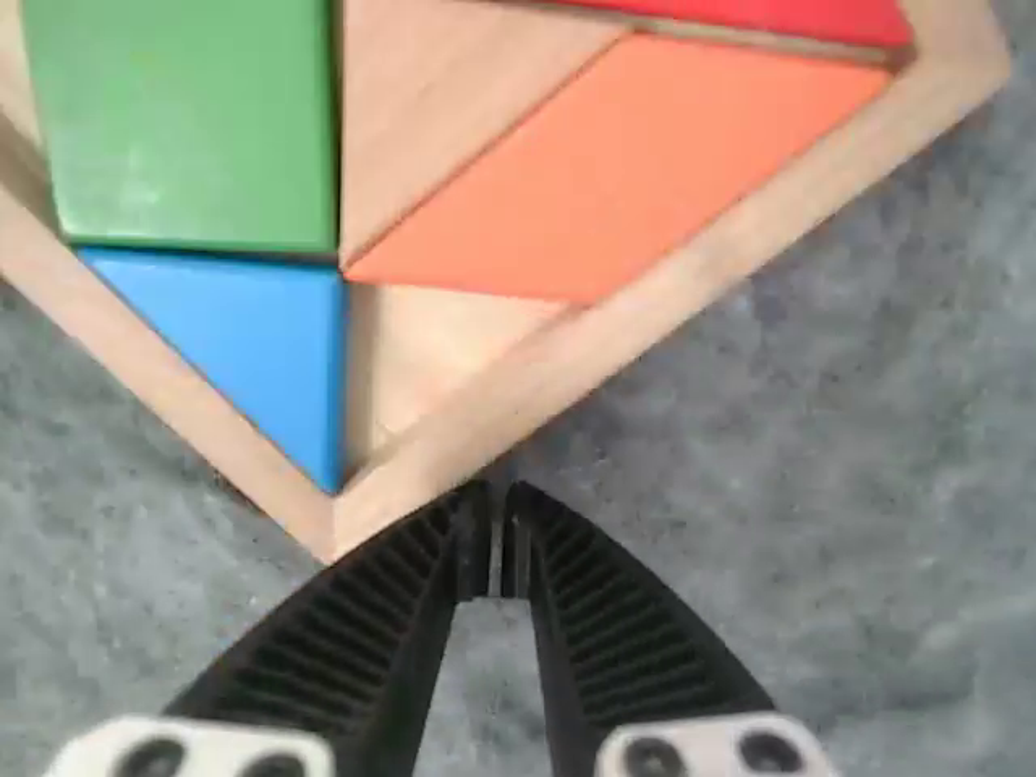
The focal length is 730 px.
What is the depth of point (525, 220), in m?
0.100
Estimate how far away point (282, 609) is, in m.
0.088
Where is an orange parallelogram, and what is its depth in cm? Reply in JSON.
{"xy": [670, 128], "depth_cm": 9.6}
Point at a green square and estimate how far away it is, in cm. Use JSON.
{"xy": [188, 122], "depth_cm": 9.3}
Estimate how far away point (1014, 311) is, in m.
0.116
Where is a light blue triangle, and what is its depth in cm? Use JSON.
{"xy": [256, 324], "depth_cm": 10.4}
